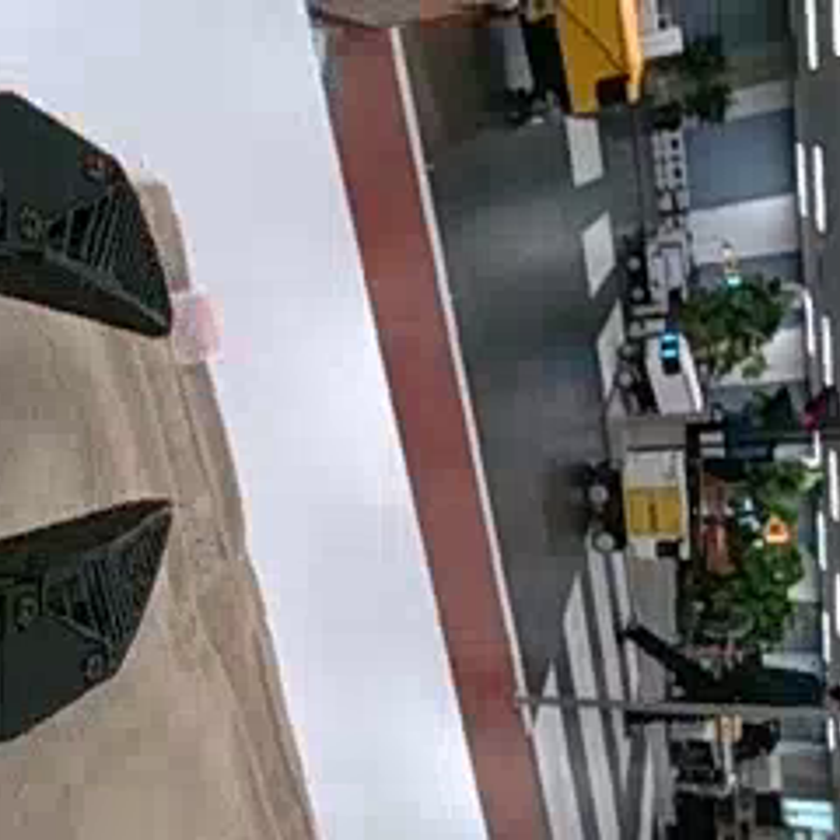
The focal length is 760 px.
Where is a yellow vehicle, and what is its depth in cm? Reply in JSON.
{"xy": [586, 54], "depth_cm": 407.9}
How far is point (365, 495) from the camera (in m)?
0.444
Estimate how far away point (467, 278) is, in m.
3.457
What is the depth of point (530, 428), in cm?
423.5
